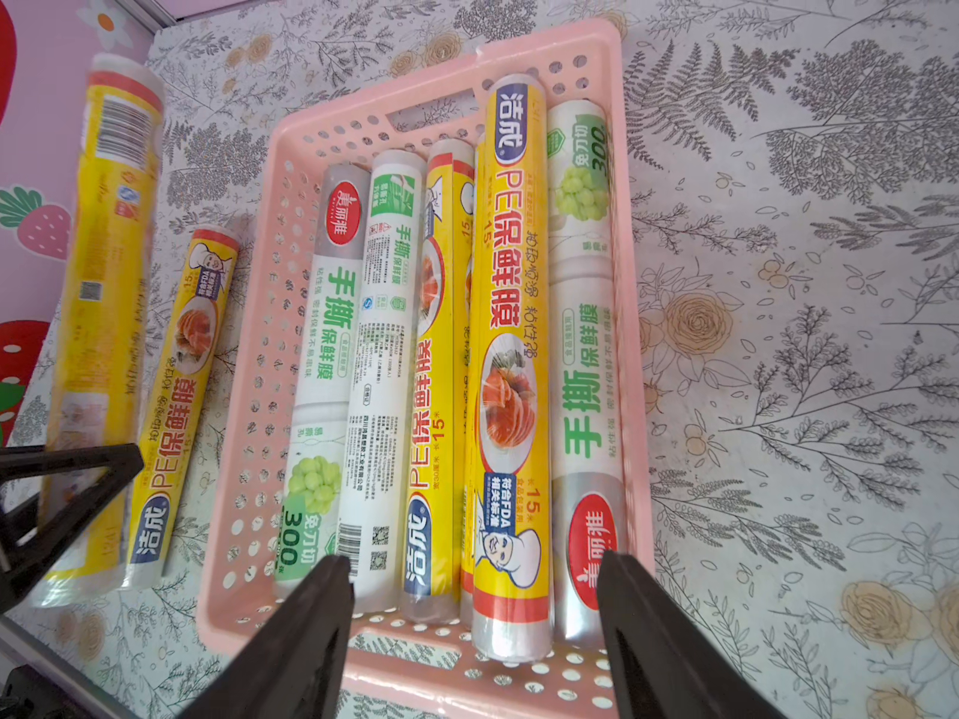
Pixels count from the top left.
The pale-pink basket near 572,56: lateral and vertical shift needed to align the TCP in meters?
right 0.059m; up 0.129m
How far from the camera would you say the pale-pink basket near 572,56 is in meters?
0.246m
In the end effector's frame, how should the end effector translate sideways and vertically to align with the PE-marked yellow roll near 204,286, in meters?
left 0.257m; down 0.030m
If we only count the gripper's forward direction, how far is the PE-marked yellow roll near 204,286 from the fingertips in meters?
0.306m
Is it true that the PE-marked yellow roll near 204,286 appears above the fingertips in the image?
yes
